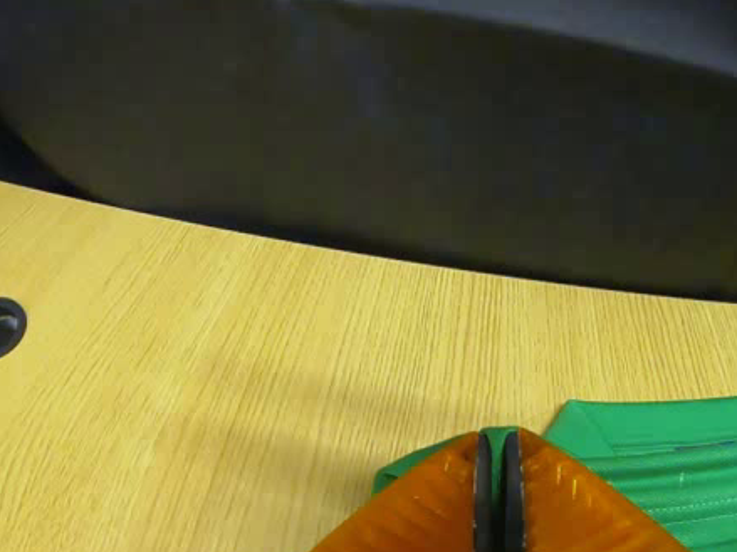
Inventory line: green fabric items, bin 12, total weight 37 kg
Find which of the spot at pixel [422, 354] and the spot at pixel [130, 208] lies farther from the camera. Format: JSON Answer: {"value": "spot at pixel [130, 208]"}
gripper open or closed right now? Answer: It looks closed or nearly so, with the two fingertips almost touching.
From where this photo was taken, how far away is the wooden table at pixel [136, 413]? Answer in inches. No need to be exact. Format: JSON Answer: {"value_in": 10}
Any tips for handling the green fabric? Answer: Pinch it by an edge or fold and lift slowly, since it's soft and will drape and shift.
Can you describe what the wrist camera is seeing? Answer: A light wood-grain surface fills the middle of the view, with a large dark, blurry shape across the top and a round black fitting at the left edge. Green fabric lies at the lower right, partly behind two orange fingers with dark tips that come in from the bottom.
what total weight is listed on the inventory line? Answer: 37 kg
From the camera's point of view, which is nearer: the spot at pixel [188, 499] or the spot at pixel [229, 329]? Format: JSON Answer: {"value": "spot at pixel [188, 499]"}
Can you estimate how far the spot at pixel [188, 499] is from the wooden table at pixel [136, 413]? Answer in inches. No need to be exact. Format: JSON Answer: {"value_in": 2}
